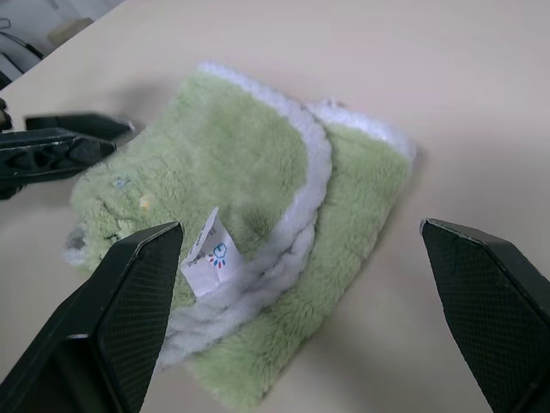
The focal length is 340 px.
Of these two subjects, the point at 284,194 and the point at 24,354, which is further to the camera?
the point at 284,194

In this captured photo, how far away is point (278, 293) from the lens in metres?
0.135

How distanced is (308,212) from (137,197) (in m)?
0.099

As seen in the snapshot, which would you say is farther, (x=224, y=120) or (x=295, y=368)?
(x=224, y=120)

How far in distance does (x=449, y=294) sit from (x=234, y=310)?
0.082 metres

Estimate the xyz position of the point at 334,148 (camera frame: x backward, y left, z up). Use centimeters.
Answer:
(-16.1, -3.0, 2.7)

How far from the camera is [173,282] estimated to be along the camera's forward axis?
93mm

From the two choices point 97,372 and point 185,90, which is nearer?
point 97,372

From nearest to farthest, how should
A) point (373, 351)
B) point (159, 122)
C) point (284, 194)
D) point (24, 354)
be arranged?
1. point (24, 354)
2. point (373, 351)
3. point (284, 194)
4. point (159, 122)

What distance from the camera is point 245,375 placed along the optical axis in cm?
12.4

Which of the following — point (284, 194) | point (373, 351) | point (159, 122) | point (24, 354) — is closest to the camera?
point (24, 354)

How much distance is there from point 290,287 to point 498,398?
7.8 cm

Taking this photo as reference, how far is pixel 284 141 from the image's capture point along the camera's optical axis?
173mm

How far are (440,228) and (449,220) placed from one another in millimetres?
43

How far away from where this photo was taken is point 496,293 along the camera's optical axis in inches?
2.67

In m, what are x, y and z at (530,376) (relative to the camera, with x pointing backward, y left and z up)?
(-0.060, -0.046, -0.030)

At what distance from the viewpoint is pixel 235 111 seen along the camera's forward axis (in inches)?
8.05

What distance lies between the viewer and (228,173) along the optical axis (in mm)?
177

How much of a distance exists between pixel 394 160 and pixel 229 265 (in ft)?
0.276

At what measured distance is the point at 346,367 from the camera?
11.5 centimetres

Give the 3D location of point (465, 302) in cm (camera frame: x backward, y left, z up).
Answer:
(-7.9, -4.6, -2.3)

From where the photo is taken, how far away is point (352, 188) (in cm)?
14.7

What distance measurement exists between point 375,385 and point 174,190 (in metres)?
0.132
